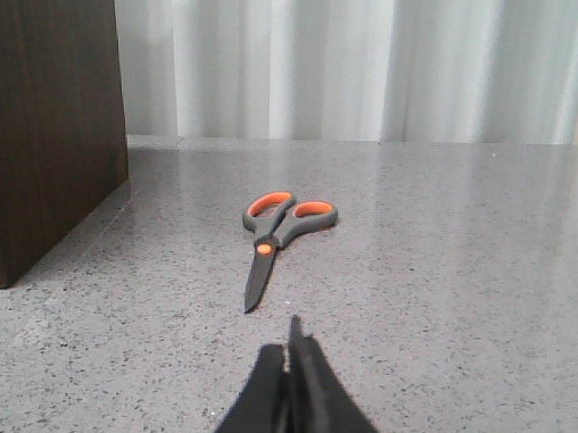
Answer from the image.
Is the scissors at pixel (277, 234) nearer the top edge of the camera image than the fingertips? Yes.
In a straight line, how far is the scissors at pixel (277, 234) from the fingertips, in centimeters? The scissors at pixel (277, 234) sits 31.4 centimeters from the gripper's fingertips.
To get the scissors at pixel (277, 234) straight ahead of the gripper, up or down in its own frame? For pointing at the scissors at pixel (277, 234), the required vertical shift in the gripper frame is down.
